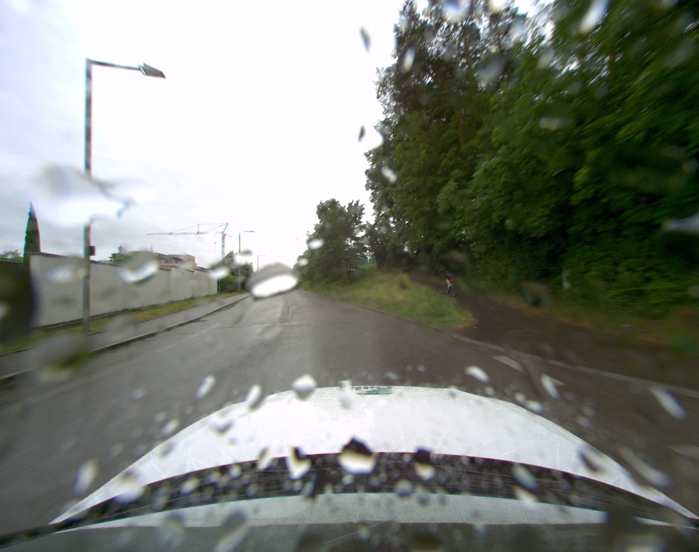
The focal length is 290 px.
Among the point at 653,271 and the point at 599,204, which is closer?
the point at 653,271

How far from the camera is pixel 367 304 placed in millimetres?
14695

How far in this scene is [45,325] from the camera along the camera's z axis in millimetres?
8953

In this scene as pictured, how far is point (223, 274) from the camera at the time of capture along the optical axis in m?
36.4

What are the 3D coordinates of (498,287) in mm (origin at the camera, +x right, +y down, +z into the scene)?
(6590, 522, 12325)

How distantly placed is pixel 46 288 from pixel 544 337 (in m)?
13.5

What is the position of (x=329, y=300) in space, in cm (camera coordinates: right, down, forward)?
(-132, 164, 2000)

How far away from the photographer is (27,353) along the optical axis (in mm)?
6716

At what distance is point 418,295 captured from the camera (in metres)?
12.8

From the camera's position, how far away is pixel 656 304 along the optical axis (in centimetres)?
594

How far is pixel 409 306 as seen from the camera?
1133 cm

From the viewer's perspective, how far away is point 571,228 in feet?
24.9

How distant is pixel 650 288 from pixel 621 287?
714 mm

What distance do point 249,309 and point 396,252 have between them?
19234 millimetres

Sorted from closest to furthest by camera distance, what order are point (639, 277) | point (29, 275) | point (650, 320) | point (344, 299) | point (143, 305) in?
point (650, 320) → point (639, 277) → point (29, 275) → point (143, 305) → point (344, 299)

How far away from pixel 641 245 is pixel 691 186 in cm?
163

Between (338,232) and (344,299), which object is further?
(338,232)

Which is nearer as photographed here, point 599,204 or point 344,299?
point 599,204

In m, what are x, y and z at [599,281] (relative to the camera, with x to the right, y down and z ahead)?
(6.81, 0.14, 7.48)

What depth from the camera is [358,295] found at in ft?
63.3

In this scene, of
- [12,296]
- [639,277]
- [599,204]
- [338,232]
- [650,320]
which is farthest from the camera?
[338,232]

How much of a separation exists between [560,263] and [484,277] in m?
4.48

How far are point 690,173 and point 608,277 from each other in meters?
2.93
